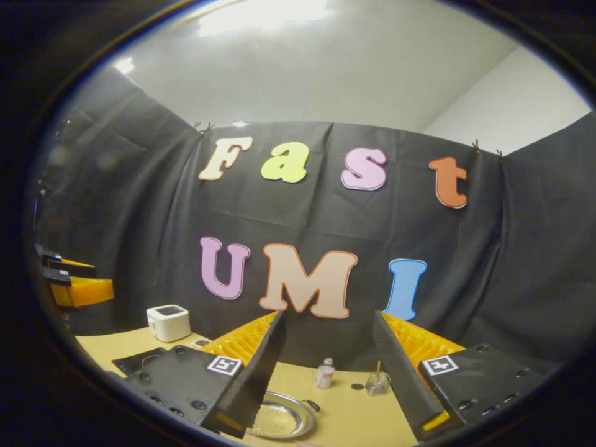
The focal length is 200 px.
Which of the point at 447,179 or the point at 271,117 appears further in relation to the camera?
the point at 271,117

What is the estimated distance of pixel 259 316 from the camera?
761 mm

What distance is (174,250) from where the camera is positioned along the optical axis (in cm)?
94.1

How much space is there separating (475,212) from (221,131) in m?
1.559

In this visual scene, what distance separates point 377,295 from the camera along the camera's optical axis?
2.204 ft

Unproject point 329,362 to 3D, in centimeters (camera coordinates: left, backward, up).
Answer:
(-8.5, -53.7, -56.0)

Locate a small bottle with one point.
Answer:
[325,374]

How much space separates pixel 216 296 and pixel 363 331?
66.7 centimetres

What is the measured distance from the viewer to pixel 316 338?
0.696 m

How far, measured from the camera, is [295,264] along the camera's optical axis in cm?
76.4

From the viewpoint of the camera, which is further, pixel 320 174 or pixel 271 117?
pixel 271 117

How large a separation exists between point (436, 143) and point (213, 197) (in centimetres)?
121.3

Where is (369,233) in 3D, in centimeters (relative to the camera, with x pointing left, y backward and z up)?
(-27.2, -73.1, -4.5)

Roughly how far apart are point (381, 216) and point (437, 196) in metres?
0.294

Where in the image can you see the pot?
(282, 418)

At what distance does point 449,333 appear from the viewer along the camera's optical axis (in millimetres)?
545

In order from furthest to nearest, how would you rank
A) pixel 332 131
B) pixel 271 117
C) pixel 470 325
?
pixel 271 117, pixel 332 131, pixel 470 325

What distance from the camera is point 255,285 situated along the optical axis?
788mm

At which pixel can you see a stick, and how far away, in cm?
(378, 369), 56.3 cm

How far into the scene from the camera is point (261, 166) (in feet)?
3.038
